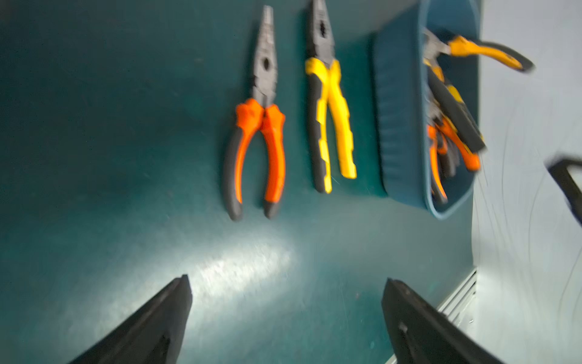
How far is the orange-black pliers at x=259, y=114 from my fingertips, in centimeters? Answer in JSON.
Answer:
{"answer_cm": 12.0}
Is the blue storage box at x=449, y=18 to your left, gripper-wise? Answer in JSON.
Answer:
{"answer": false}
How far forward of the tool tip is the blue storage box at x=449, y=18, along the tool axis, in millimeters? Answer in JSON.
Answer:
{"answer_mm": 266}
